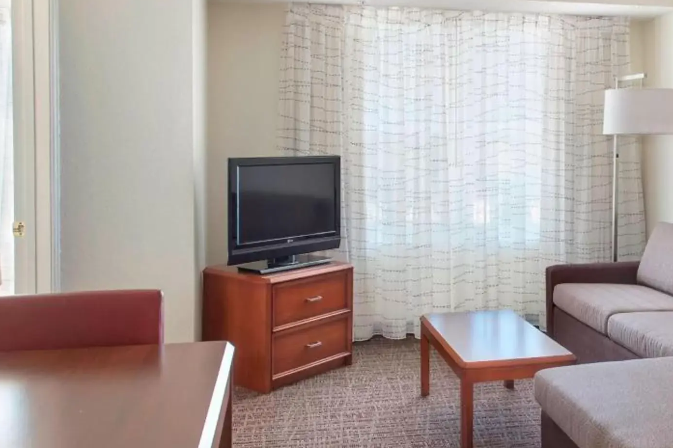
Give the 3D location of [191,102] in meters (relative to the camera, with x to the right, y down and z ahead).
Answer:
(-0.70, -0.60, 4.24)

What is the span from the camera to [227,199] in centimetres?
467

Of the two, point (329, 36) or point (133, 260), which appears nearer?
point (133, 260)

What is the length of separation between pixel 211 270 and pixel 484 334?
165 centimetres

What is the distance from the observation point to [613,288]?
14.5 ft

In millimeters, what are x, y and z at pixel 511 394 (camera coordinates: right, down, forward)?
(885, 862, 3989)

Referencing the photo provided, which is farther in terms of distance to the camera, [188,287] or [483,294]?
[483,294]

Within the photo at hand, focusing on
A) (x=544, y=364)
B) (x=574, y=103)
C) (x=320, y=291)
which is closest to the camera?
(x=544, y=364)

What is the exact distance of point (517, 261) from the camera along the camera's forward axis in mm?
5408

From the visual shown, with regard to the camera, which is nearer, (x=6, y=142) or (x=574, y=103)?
(x=6, y=142)

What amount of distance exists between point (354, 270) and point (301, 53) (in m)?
1.38

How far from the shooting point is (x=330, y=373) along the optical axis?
454cm

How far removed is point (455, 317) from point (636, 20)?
2738 millimetres

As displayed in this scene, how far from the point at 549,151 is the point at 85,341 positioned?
388cm

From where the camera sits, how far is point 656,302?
4009 millimetres

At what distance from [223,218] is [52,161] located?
1.64 m

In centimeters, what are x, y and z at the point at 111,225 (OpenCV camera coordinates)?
(-101, 1, 399)

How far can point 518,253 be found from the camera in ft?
17.7

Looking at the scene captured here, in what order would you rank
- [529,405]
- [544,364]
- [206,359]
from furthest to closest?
[529,405] > [544,364] > [206,359]

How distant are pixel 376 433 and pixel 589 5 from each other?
2976mm

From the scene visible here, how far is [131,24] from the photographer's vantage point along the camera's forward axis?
4.08 metres

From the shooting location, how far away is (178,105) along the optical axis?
4.19 metres

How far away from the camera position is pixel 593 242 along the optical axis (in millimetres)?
5404
